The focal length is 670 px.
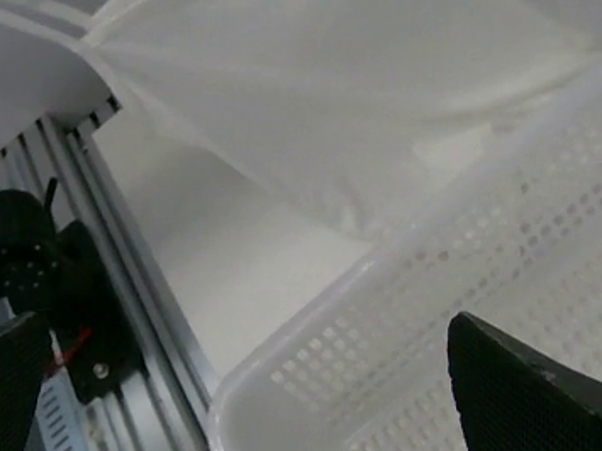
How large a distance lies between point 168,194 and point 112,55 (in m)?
0.285

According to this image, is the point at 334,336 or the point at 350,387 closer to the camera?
the point at 334,336

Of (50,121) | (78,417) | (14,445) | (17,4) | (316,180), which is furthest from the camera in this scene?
(50,121)

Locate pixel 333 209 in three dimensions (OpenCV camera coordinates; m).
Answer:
(0.025, -0.013, 0.533)

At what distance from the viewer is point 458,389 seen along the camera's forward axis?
0.146 metres

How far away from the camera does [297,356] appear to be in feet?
1.329

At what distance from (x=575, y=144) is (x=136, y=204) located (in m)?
0.424

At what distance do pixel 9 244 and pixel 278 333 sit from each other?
0.242 meters

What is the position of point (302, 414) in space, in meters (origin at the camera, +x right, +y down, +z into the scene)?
(0.001, 0.122, 0.427)

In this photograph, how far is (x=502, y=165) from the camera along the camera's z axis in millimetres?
393

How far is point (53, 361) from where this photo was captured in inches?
23.91

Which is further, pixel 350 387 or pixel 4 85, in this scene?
pixel 4 85

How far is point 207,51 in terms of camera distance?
406 mm

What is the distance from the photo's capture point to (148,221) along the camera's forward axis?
0.650m

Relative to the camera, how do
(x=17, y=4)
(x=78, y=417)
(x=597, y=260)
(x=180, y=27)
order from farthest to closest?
(x=17, y=4), (x=78, y=417), (x=597, y=260), (x=180, y=27)

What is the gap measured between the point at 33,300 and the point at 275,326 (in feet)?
0.670

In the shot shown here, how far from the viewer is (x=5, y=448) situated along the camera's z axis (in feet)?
0.399

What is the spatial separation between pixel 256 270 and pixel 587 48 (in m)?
0.307

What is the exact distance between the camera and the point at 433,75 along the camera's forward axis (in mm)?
492

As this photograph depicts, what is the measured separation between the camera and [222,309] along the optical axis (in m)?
0.559

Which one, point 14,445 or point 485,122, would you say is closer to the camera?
point 14,445

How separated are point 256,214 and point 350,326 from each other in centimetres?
21.0

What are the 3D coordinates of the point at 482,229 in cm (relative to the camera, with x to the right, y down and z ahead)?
(11.1, 0.3, 41.7)
